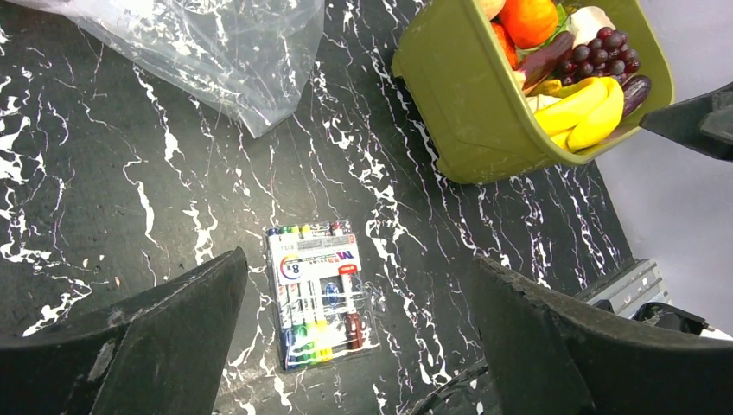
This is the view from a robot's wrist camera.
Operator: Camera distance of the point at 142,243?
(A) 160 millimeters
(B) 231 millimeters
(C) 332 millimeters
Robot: C
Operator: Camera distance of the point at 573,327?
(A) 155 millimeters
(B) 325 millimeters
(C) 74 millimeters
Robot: C
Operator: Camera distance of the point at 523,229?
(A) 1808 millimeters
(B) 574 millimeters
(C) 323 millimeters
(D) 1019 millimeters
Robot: B
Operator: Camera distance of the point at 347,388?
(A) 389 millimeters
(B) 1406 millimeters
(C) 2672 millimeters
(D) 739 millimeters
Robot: A
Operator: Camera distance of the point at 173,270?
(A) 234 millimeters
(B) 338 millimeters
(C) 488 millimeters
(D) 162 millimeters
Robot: B
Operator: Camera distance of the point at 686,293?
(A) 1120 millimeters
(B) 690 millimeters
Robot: B
